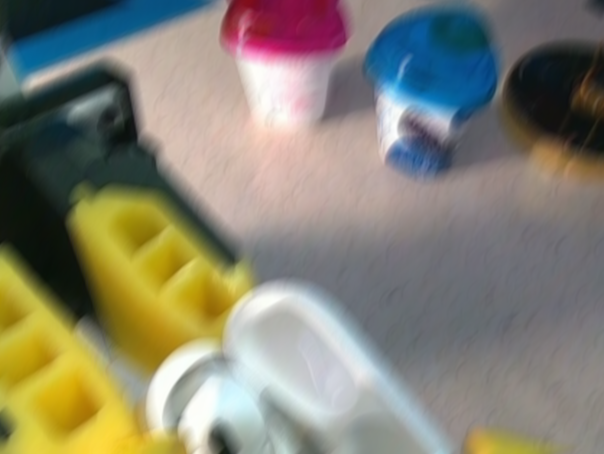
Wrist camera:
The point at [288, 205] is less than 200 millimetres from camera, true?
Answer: No
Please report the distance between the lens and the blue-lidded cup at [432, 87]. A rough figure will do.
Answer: Approx. 401 millimetres
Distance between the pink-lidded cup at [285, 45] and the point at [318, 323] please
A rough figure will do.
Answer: Approx. 367 millimetres
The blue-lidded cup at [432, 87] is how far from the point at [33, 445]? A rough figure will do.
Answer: Approx. 359 millimetres
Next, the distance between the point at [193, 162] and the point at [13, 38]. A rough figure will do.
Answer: Approx. 288 millimetres
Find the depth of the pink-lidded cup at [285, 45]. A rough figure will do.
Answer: Approx. 437 millimetres
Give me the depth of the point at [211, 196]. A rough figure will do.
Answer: Approx. 478 millimetres
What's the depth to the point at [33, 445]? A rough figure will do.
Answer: Approx. 101 millimetres
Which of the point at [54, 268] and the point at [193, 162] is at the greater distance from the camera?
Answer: The point at [193, 162]
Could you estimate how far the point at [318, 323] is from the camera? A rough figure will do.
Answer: Approx. 104 millimetres
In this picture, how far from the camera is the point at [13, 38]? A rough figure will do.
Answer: Approx. 623 millimetres
